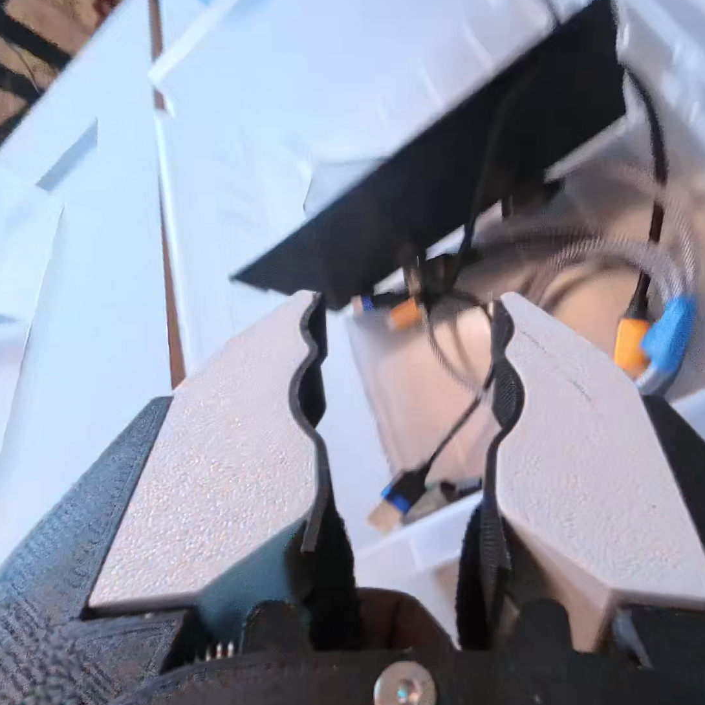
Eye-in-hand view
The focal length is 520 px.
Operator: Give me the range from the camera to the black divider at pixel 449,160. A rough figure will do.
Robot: 22 centimeters
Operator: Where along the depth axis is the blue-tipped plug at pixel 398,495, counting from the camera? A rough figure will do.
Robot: 23 centimeters
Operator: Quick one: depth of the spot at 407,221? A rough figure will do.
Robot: 25 centimeters
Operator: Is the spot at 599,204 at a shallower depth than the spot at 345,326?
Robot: yes
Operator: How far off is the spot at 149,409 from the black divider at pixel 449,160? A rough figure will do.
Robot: 17 centimeters
